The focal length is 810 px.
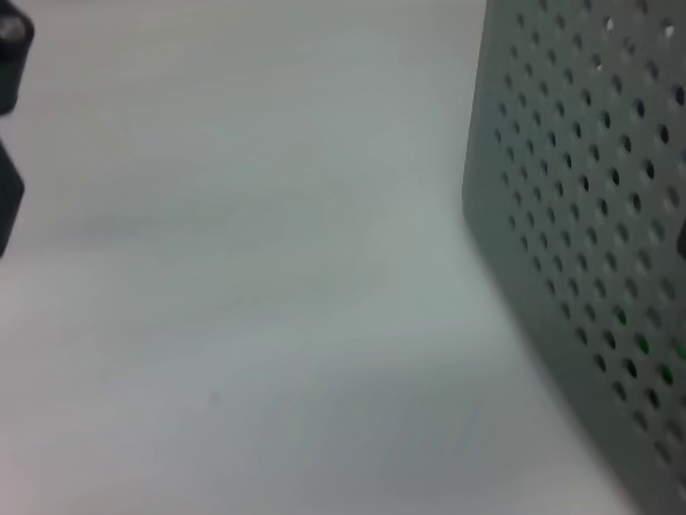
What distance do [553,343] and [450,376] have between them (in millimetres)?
37

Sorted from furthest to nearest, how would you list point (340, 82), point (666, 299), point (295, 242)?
point (340, 82) > point (295, 242) > point (666, 299)

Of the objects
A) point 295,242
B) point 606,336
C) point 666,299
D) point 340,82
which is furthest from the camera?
point 340,82

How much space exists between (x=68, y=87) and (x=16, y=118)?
0.032m

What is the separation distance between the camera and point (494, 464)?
255mm

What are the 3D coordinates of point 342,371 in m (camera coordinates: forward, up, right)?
(0.279, -0.040, 0.000)

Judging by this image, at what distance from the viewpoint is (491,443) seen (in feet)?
0.855

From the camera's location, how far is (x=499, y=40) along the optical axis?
0.836ft

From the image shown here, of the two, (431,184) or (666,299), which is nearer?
(666,299)

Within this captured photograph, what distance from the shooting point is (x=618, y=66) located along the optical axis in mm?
196

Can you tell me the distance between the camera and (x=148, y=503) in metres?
0.242

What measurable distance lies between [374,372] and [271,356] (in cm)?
3.6

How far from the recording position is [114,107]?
38.4 cm

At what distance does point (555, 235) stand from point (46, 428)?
171 millimetres

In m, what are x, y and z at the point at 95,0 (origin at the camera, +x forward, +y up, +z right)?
(0.456, 0.143, -0.138)

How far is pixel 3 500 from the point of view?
24.1 centimetres

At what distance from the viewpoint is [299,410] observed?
0.267m

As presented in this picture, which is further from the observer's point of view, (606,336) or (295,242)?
(295,242)

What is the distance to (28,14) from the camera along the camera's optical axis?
0.442 metres

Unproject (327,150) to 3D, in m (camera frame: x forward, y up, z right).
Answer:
(0.368, 0.049, -0.007)

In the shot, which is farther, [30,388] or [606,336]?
[30,388]
